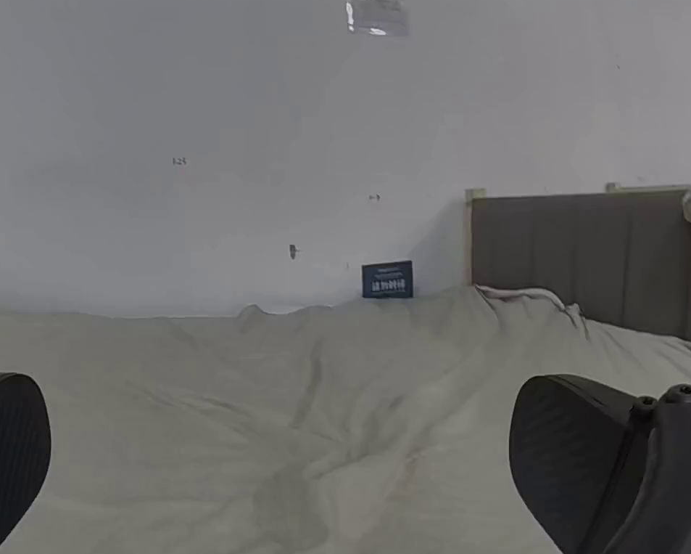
How far do you reckon pixel 9,282 is from pixel 188,97? Answer in millimetres. A rough figure will do.
Answer: 841
How far away does pixel 9,282 sit from the point where this was shot? Answer in millimetres. A rough figure will do.
Answer: 1017
Tell me how far into the scene pixel 370,100 sits, measured from the camera. Answer in millimetres. A rough figure will do.
Answer: 1257
quick q: pixel 379,237 farther from cam than pixel 8,432?
Answer: yes
Please report the distance between the lens and pixel 297,425. Answer in millimetres. A rough figure will do.
Answer: 570
Can you estimate how far pixel 370,100 is from pixel 379,237? Answer in millimetres. A rough figure will do.
Answer: 447
So how far is pixel 524,273 from pixel 8,432? Answer in millimetres. A rough figure will do.
Answer: 1148
